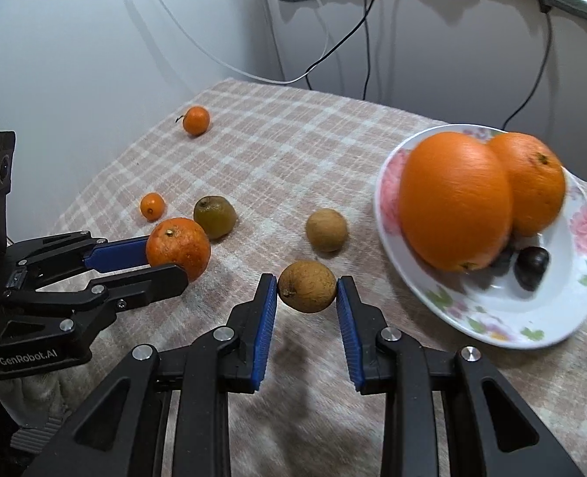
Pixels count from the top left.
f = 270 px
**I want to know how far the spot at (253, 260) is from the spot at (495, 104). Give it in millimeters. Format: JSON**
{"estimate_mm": 404}

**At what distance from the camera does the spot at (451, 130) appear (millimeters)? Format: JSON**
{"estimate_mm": 178}

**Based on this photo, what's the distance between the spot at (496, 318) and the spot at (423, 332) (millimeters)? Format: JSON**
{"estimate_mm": 43}

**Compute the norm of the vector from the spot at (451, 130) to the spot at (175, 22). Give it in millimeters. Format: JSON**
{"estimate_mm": 428}

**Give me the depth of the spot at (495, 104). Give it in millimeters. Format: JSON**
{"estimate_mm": 282}

